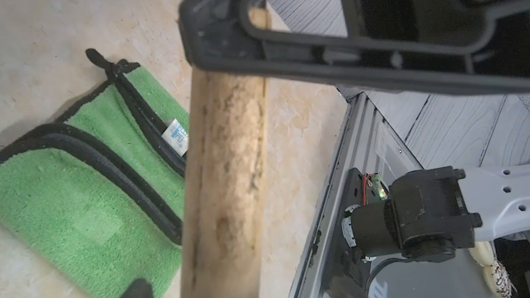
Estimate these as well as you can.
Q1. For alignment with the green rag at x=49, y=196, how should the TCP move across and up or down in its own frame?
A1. 0.121 m to the left, then 0.047 m down.

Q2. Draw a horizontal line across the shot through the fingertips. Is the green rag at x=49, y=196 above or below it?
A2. Above.

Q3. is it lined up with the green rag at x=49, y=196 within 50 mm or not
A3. no

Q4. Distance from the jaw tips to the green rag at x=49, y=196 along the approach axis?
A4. Approx. 0.093 m.

